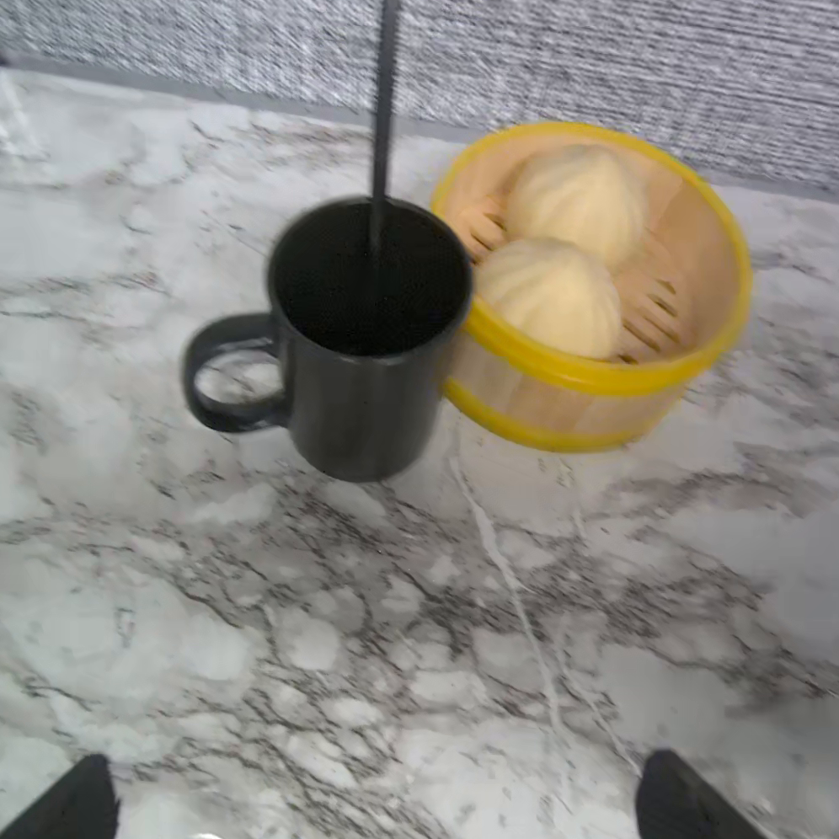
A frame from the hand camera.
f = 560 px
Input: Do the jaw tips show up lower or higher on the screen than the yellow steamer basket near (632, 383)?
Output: In the image, the jaw tips appear lower than the yellow steamer basket near (632, 383).
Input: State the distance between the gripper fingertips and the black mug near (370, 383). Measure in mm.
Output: My estimate: 137 millimetres.
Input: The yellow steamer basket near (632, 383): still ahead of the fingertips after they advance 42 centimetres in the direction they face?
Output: no
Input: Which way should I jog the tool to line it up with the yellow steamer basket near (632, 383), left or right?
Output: Easy: right.
